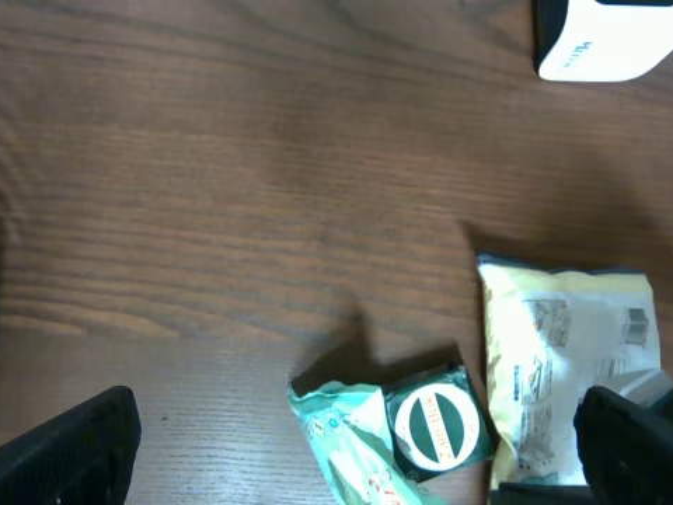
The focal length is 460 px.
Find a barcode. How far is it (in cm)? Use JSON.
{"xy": [638, 321], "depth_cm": 29.4}
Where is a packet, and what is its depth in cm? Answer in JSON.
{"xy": [569, 320], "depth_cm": 27.8}
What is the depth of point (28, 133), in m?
0.307
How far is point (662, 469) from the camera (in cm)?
6.5
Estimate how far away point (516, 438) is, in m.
0.274
